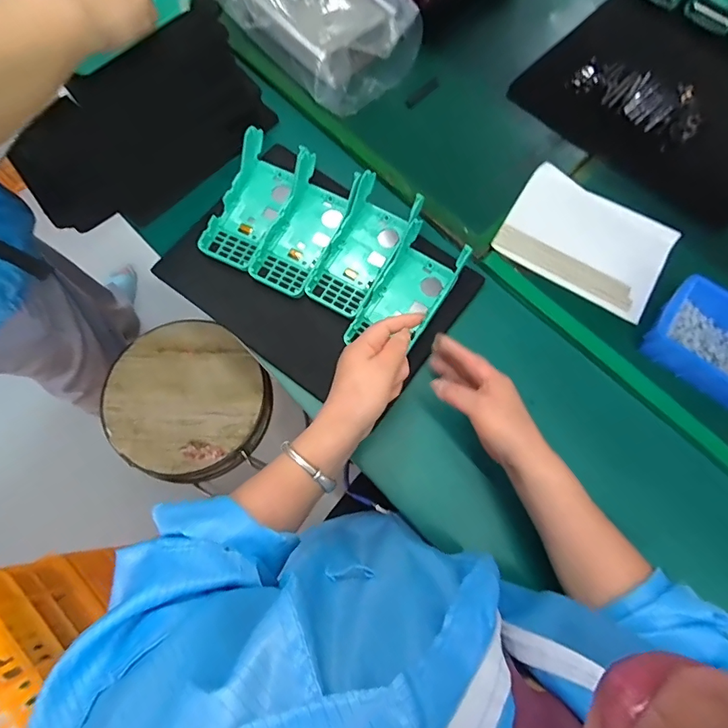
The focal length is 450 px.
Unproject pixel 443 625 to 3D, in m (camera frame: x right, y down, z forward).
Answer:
(0.046, 0.151, 0.257)

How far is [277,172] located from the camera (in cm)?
59.3

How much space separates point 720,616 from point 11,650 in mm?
764

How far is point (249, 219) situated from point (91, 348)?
436 millimetres

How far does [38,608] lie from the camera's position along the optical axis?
63.0 cm

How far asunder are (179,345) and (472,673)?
0.729 m

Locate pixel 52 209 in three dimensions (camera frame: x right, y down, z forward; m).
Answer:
(-0.376, -0.186, 0.540)

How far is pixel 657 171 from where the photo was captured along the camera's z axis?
1.977 ft

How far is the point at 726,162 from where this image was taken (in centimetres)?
61.0

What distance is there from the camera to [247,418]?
791 mm

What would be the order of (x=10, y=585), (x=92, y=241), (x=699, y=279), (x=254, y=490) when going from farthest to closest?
(x=92, y=241) > (x=10, y=585) > (x=699, y=279) > (x=254, y=490)

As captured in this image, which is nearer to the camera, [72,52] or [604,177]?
[72,52]

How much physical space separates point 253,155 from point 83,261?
3.099 ft

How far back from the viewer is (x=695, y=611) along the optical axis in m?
0.352

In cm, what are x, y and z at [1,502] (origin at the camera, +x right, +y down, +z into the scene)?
(-119.5, 45.6, 146.8)

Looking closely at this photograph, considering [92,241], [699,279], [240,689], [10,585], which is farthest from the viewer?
[92,241]

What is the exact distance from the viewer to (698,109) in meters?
0.610

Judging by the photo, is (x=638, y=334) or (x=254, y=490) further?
(x=638, y=334)

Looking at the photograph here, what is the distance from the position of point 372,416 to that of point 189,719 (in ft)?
0.806

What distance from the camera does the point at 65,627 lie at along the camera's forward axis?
0.650 m

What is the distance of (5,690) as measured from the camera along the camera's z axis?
1.652ft

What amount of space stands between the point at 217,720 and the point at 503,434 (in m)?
0.303

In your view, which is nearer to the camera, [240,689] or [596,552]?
[240,689]
